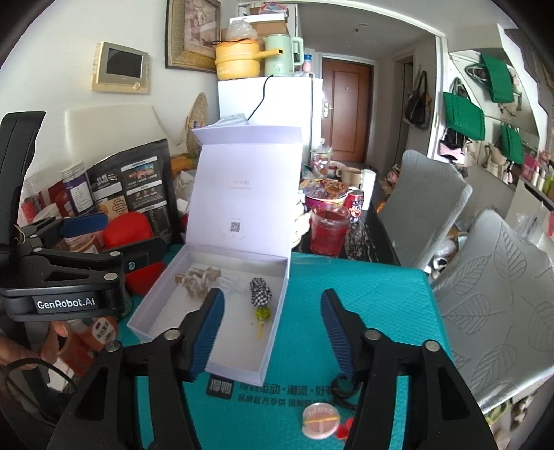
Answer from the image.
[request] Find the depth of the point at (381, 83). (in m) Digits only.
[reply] 2.384
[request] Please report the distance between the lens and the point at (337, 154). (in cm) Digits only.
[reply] 360.0
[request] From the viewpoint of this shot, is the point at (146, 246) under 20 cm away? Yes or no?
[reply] yes
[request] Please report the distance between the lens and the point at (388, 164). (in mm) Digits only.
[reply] 2713
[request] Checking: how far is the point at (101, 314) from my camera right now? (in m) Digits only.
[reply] 0.067
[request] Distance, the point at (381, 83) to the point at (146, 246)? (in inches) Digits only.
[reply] 148.4
